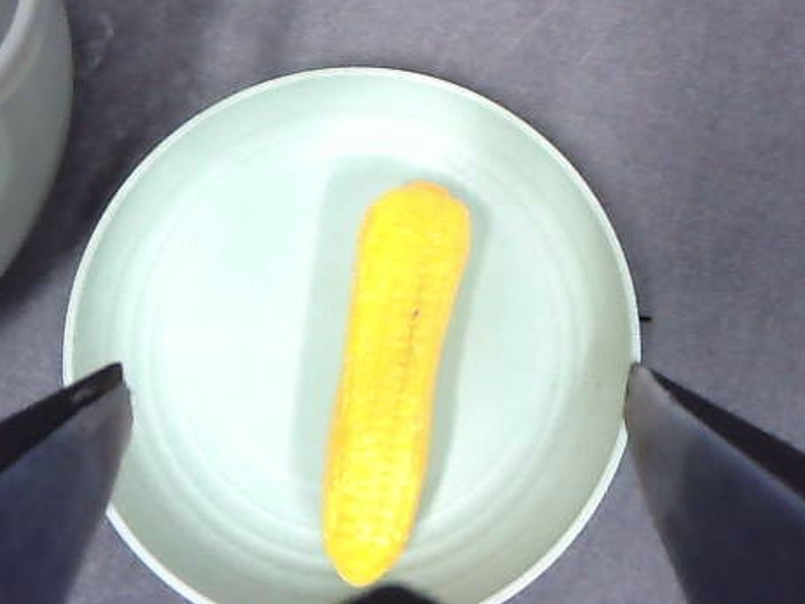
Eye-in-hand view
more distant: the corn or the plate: the plate
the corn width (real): 32 mm
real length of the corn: 136 mm
